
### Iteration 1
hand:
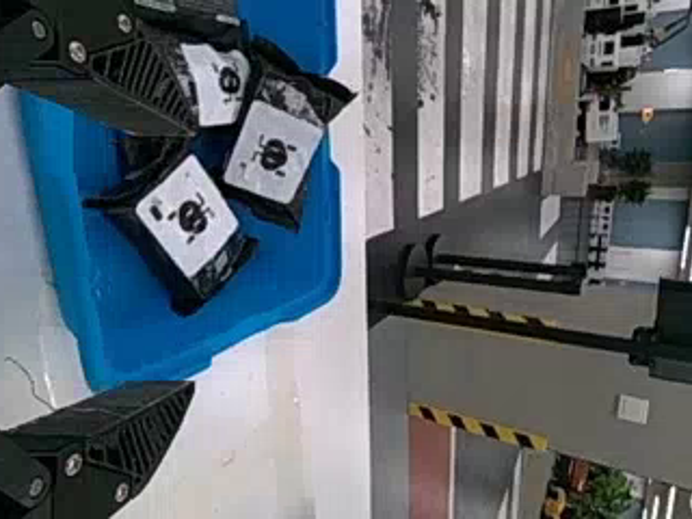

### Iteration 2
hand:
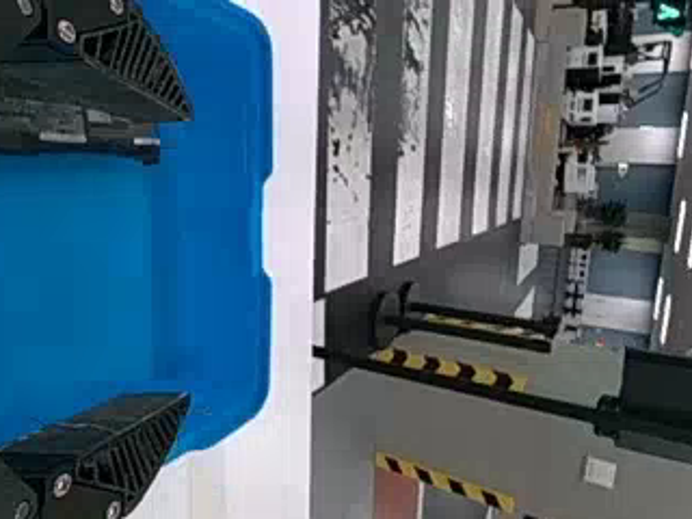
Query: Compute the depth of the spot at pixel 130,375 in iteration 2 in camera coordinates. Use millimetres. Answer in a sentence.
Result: In camera coordinates, the spot at pixel 130,375 in iteration 2 has a depth of 378 mm.
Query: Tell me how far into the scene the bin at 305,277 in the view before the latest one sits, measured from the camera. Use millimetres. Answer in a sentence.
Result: Along the camera's viewing axis, the bin at 305,277 in the view before the latest one is 425 mm out.
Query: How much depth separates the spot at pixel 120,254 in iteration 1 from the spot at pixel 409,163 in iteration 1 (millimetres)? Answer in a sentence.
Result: The camera's distance to the spot at pixel 409,163 in iteration 1 is greater than its distance to the spot at pixel 120,254 in iteration 1 by 2198 mm.
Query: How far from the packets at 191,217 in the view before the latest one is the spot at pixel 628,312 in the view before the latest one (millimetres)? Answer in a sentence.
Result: The Euclidean distance from the spot at pixel 628,312 in the view before the latest one to the packets at 191,217 in the view before the latest one measures 2601 mm.
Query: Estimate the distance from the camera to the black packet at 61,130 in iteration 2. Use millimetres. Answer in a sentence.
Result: The estimated depth of the black packet at 61,130 in iteration 2 from the camera is 276 mm.
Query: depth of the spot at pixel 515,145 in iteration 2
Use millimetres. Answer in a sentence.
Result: The z-distance from the camera to the spot at pixel 515,145 in iteration 2 is 5292 mm.
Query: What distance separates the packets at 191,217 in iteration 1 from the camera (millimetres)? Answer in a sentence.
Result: Seen from the camera, the packets at 191,217 in iteration 1 lies at a depth of 315 mm.
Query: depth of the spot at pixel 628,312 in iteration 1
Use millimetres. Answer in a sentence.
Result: The camera is separated from the spot at pixel 628,312 in iteration 1 by 2370 mm.
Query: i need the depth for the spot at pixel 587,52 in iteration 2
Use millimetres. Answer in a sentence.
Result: The camera sees the spot at pixel 587,52 in iteration 2 at a depth of 7451 mm.
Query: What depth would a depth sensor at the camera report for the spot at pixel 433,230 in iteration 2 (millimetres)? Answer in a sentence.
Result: From the lens, the spot at pixel 433,230 in iteration 2 is about 3214 mm away.
